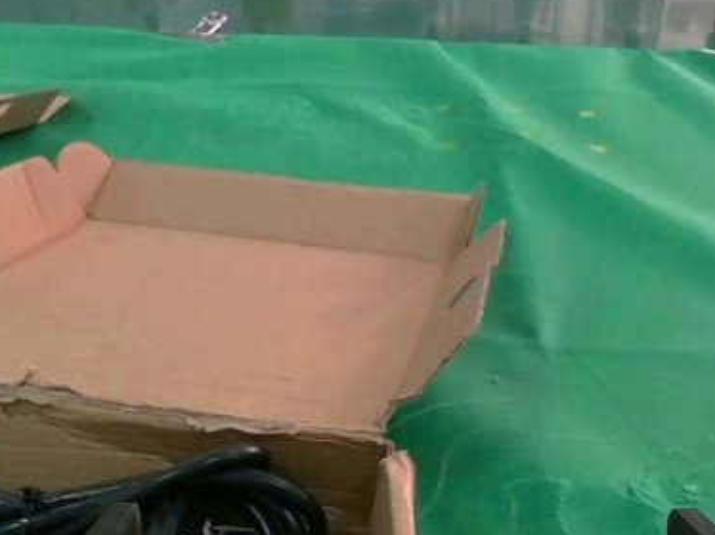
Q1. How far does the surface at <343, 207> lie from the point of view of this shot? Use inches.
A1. I'd estimate 17.4 inches.

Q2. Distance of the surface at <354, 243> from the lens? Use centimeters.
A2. 43.0 centimeters, roughly.

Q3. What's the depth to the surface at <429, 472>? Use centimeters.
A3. 30.9 centimeters or so.

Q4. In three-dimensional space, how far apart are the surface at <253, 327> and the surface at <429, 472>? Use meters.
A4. The distance is about 0.105 meters.

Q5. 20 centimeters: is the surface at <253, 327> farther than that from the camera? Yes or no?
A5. Yes

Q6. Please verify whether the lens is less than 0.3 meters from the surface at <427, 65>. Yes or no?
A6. No

